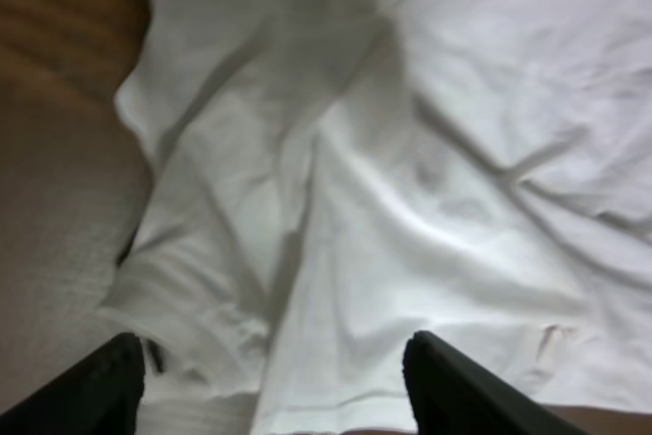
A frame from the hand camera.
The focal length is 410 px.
[INFO] the white cloth at (397, 129) left-right relation to gripper: right
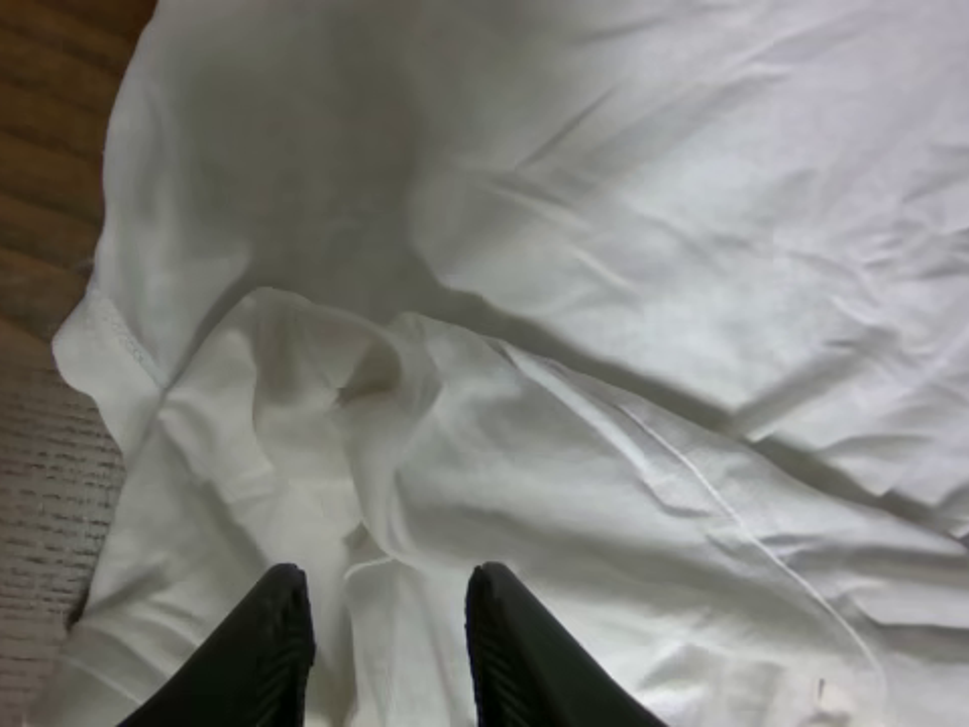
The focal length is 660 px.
[INFO] the white cloth at (693, 192) left-right relation to gripper: right
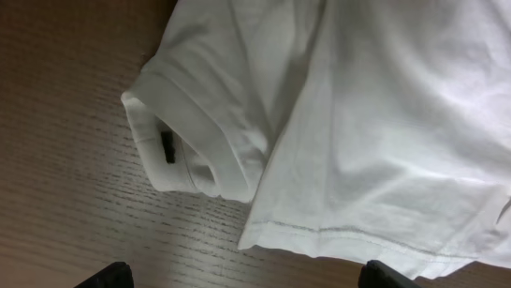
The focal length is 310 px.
[INFO] the white T-shirt at (383, 90) left-right relation to gripper: right
